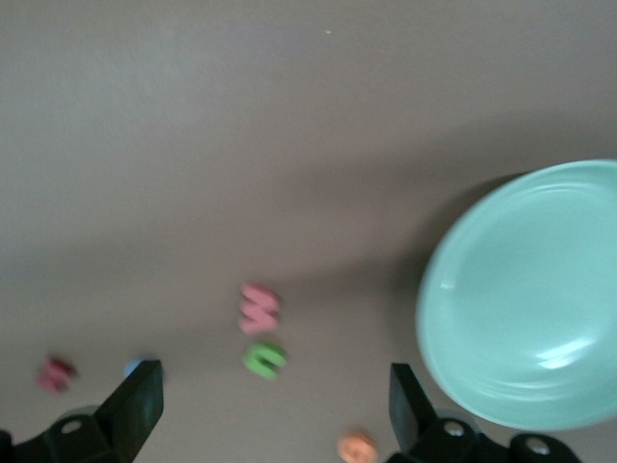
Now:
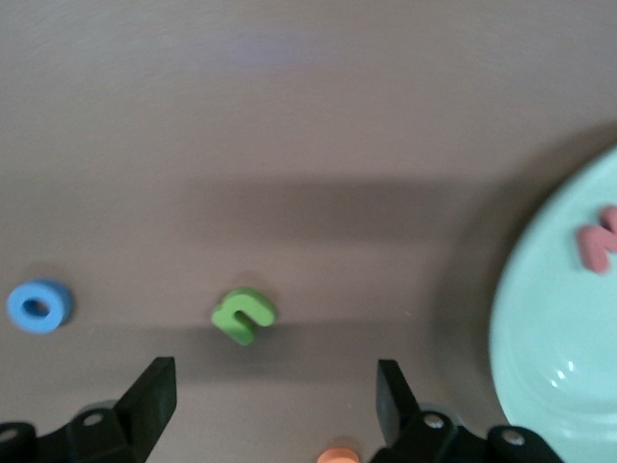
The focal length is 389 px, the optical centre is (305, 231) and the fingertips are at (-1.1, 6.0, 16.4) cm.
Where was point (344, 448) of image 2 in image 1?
[358, 434]
